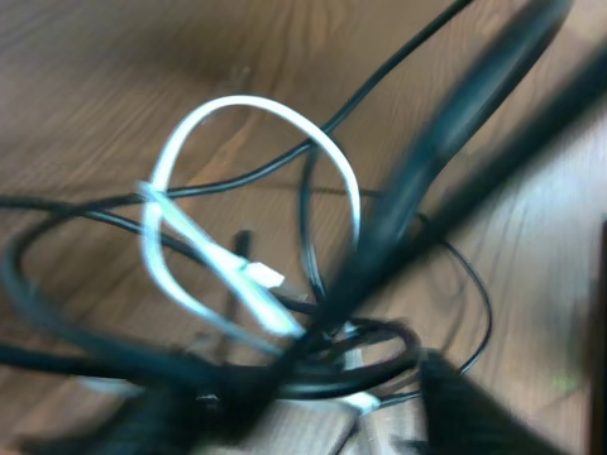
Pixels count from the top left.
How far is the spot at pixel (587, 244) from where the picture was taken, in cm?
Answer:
approximately 44.4 cm
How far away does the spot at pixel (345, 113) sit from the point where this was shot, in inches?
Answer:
approximately 16.0 in
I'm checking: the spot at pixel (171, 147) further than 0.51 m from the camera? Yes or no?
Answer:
no
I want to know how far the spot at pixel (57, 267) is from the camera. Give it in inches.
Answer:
approximately 10.4 in
